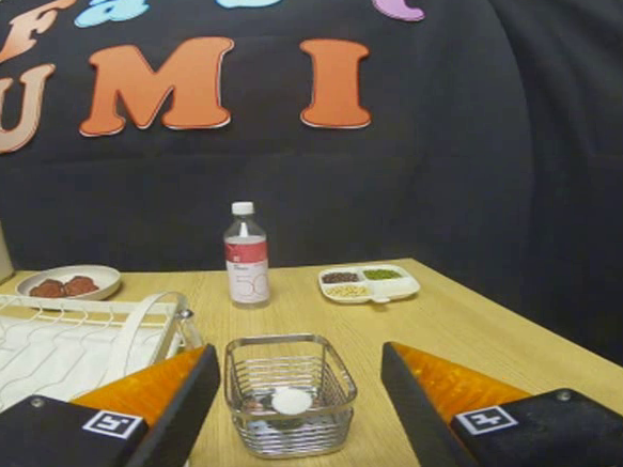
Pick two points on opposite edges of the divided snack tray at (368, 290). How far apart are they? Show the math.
Actual size ≈ 16.3 cm
Opposite edges: (320, 285), (417, 282)
Size in the image = sqrt((417 - 320)^2 + (285 - 282)^2) = 97 px
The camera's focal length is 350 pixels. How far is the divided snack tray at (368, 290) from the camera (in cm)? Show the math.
Distance = focal length * actual size / size in the image = 350 * 16.3 / 97 = 58.8 cm
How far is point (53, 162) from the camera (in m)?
0.677
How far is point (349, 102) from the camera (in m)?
0.725
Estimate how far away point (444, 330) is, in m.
0.413
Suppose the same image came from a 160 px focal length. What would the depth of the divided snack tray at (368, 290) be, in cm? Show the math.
Distance = focal length * actual size / size in the image = 160 * 16.3 / 97 = 26.9 cm
